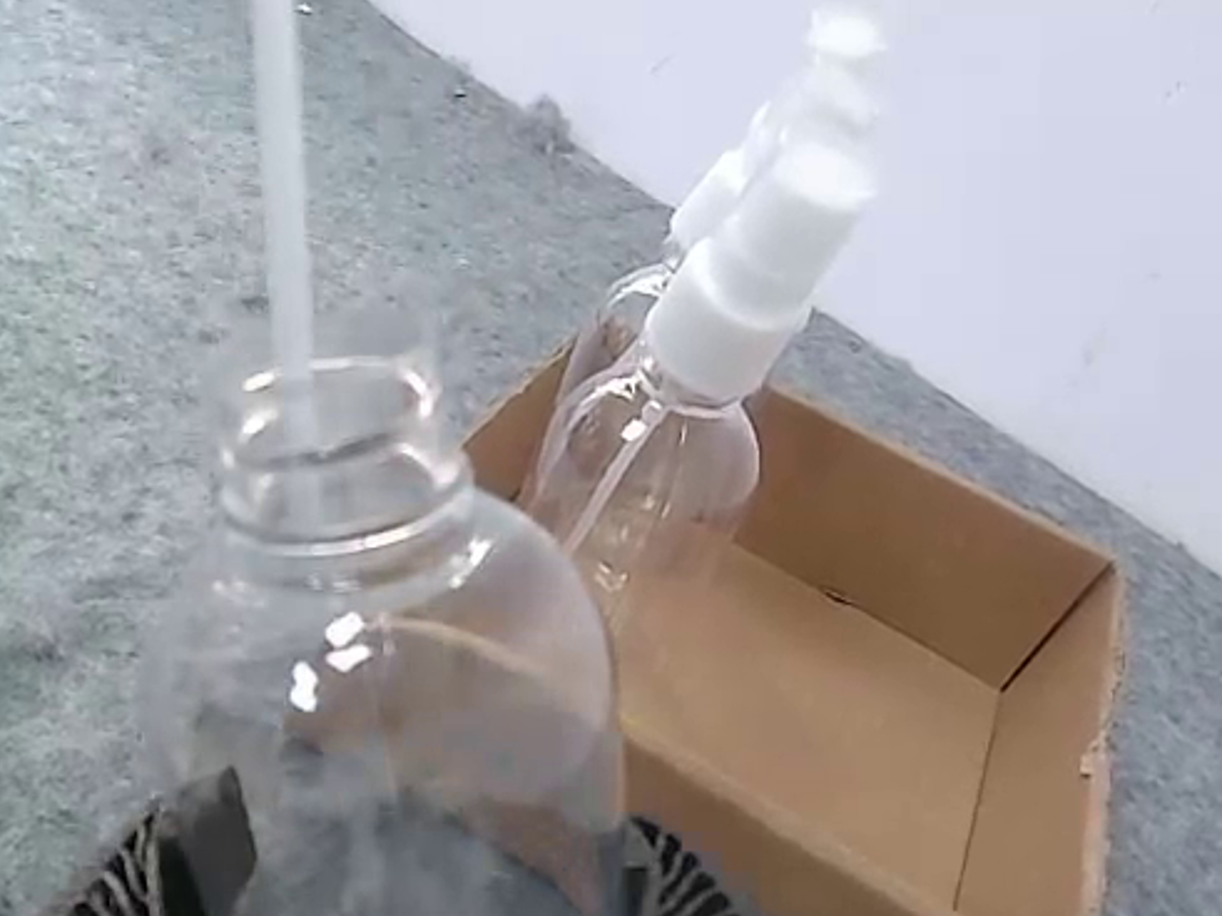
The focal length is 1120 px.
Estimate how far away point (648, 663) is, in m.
0.303
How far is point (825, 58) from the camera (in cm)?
23.3
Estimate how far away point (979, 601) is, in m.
0.322
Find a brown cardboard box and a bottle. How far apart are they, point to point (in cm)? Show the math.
Brown cardboard box: pixel (872, 723), depth: about 30.9 cm
Bottle: pixel (401, 830), depth: about 12.1 cm
Gap in the image plane: about 11.9 cm
Depth gap = 30.9 - 12.1 = 18.8 cm
Straight-line distance = sqrt(gap in the image plane^2 + depth gap^2) = sqrt(11.9^2 + 18.8^2) = 22.2 cm
